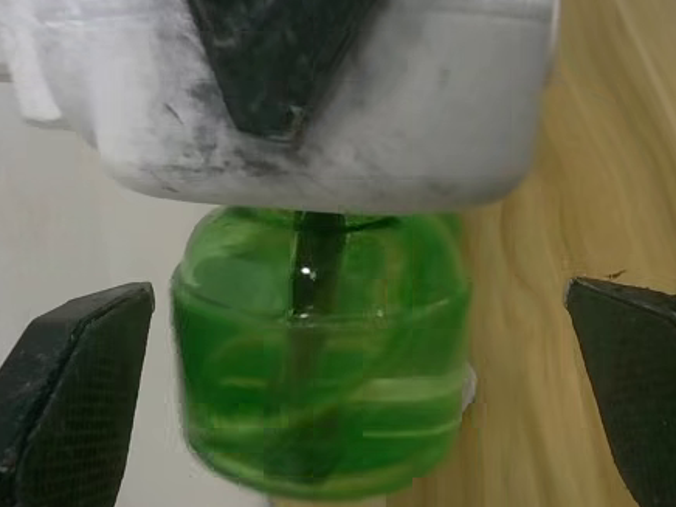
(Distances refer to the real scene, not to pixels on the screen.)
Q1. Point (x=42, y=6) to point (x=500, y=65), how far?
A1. 49 millimeters

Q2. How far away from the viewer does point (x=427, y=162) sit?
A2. 64 millimeters

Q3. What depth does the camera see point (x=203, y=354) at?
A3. 96 millimeters

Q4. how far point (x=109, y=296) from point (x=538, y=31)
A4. 71 millimeters

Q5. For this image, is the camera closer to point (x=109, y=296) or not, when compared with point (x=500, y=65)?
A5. No

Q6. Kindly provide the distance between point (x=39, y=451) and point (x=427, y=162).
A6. 50 millimeters

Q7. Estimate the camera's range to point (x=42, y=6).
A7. 64 millimeters

